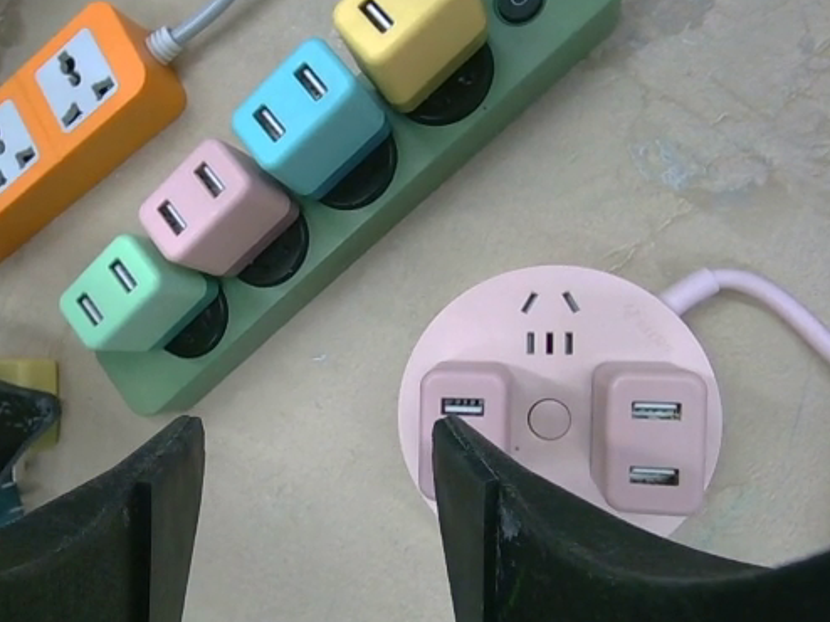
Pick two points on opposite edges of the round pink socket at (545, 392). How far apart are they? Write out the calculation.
True size ≈ 10.6 cm
Edges: (402, 378), (723, 411)
Size in the image = √((723 - 402)² + (411 - 378)²) = 323 px
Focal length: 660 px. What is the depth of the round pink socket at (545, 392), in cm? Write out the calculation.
Distance = focal length · true size / size in the image = 660 · 10.6 / 323 = 21.7 cm
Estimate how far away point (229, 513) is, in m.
0.304
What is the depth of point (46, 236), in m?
0.330
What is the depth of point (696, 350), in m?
0.213
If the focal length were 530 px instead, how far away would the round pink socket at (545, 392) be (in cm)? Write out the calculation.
Distance = focal length · true size / size in the image = 530 · 10.6 / 323 = 17.4 cm
